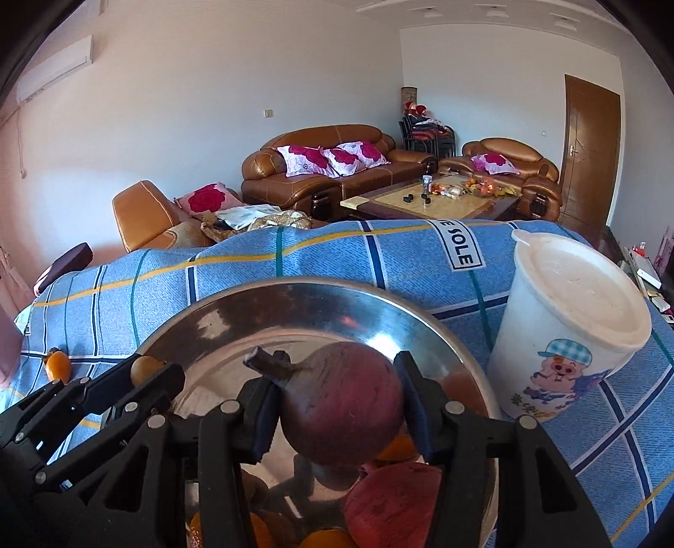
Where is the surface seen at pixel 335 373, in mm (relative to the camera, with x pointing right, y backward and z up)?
(-2, -87, -29)

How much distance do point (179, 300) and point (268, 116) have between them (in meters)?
2.733

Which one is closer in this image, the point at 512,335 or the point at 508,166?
the point at 512,335

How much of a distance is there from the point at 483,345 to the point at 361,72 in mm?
3874

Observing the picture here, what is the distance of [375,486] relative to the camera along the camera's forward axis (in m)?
0.081

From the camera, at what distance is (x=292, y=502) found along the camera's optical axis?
0.104m

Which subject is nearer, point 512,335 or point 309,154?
point 512,335

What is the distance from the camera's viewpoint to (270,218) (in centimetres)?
113.3

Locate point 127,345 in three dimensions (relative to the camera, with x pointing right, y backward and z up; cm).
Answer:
(-21.3, -19.0, -5.5)

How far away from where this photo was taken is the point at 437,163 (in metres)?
2.955

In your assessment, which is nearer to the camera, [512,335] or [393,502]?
[393,502]

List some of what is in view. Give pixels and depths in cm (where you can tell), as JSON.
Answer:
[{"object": "dark stem", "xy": [269, 365], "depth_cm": 8.6}, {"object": "reddish fruit", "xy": [388, 502], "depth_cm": 7.1}, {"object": "cartoon pig", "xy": [560, 366]}]

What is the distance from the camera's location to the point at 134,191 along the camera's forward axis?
0.946 metres

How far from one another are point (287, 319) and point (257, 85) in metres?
2.809

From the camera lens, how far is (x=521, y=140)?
247.2cm

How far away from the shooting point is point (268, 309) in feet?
0.624

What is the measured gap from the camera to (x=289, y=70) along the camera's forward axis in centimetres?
201.8

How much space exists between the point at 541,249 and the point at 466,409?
10.8 centimetres
